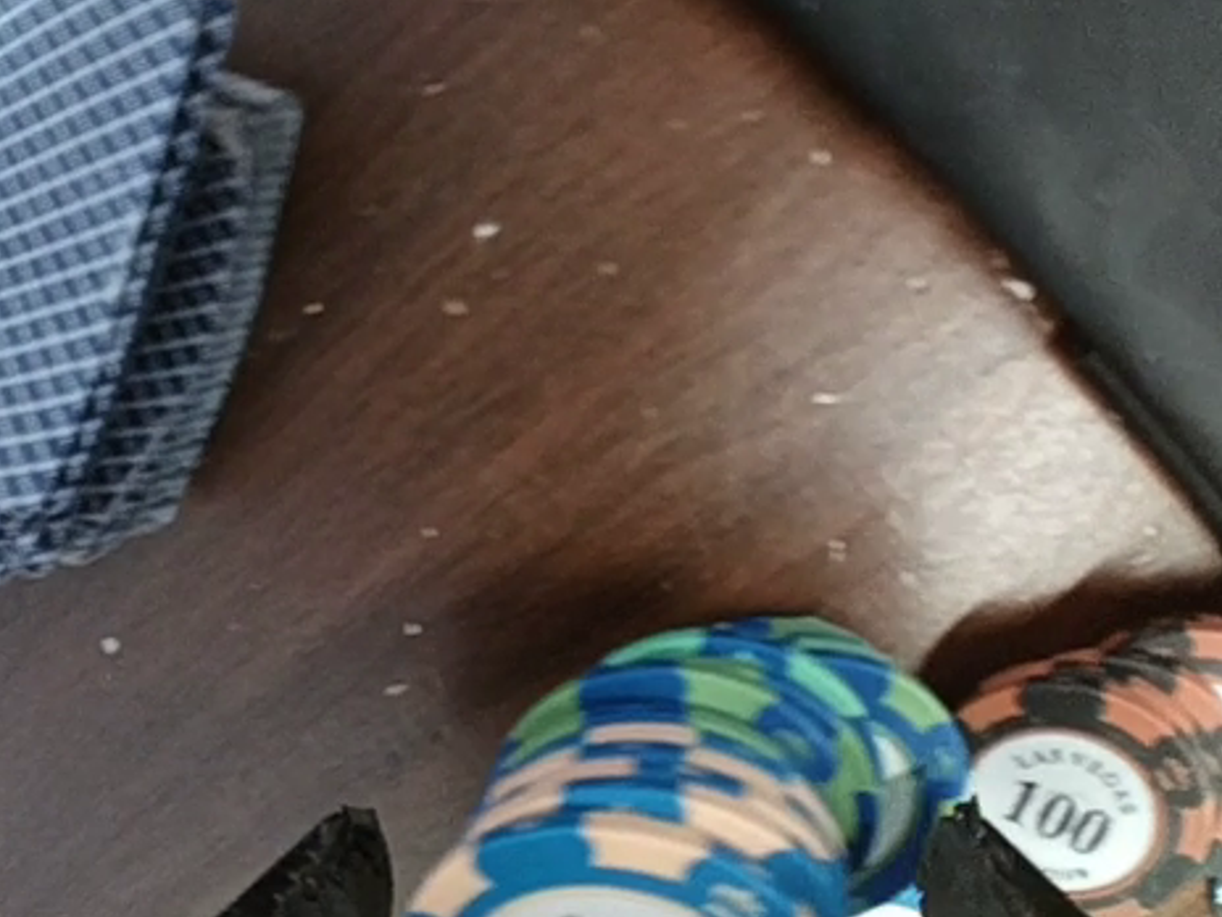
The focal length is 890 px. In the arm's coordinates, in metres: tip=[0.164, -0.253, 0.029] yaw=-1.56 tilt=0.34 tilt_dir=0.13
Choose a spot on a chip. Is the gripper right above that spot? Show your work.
Chip: at (588, 913)
Where the gripper would land: (654, 862)
Gap right in the picture ≈ -0.004 m
Gap up in the picture ≈ 0.011 m (as if seen from straight overhead; perspective puts the point's pixel below the landing spot)
Picture right, in the arm's axes = (cos(yaw), sin(yaw)) = (cos(-1.56), sin(-1.56)) = (0.011, -1.000)
Picture up, in the arm's axes = (-sin(yaw), cos(yaw)) = (1.000, 0.011)
Move = gap right × picture right + gap up × picture up = -0.004 × (0.011, -1.000) + 0.011 × (1.000, 0.011) = (0.011, 0.004) m
New position = tip + move = (0.164, -0.253) + (0.011, 0.004) = (0.175, -0.249) m
Distance to move = √(0.011² + 0.004²) = 0.012 m
Lined up (within 0.02 m)? 0.012 < 0.02, so yes
